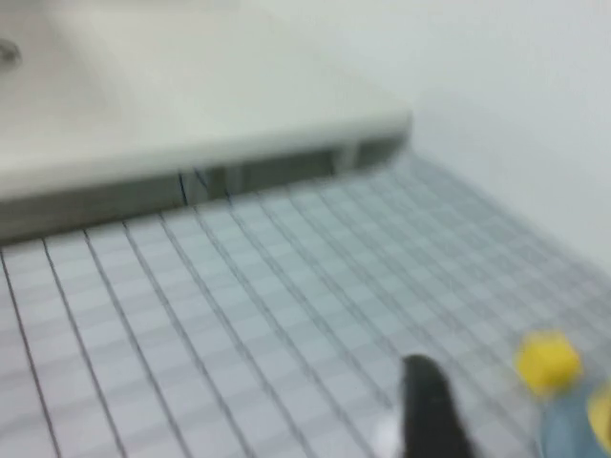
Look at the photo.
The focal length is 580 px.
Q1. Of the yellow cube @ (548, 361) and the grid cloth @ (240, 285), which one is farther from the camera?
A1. the grid cloth

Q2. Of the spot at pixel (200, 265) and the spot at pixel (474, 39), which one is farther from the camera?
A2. the spot at pixel (474, 39)

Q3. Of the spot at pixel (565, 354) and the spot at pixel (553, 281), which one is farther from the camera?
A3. the spot at pixel (553, 281)

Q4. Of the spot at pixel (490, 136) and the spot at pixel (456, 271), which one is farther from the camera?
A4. the spot at pixel (490, 136)

